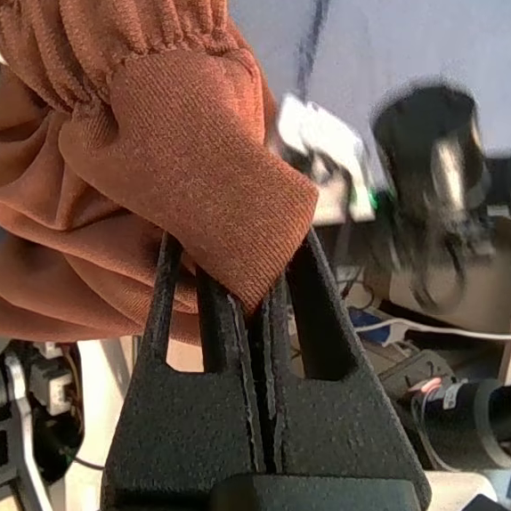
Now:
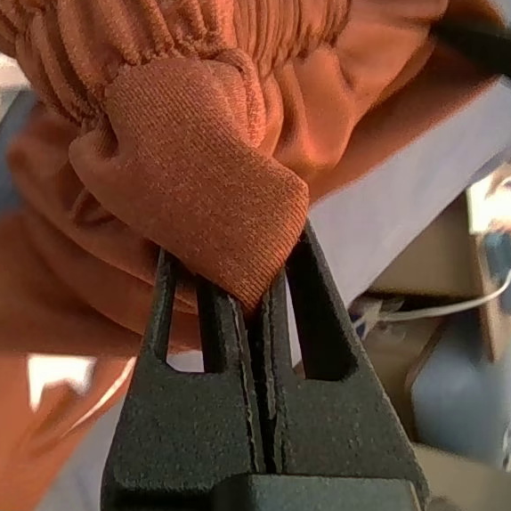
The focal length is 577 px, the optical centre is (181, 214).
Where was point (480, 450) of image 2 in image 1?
hidden
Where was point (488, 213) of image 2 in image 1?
out of view
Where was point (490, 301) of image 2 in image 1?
out of view
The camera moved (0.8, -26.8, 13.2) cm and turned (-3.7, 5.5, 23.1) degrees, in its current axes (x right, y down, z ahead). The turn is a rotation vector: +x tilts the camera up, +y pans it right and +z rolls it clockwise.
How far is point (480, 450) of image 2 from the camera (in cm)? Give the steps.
Match in image 1: hidden, so can't triangulate
Depth by eye ≈ 131.5 cm
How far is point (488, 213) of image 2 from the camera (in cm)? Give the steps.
Match in image 1: out of view, so can't triangulate
Depth by eye ≈ 113.9 cm
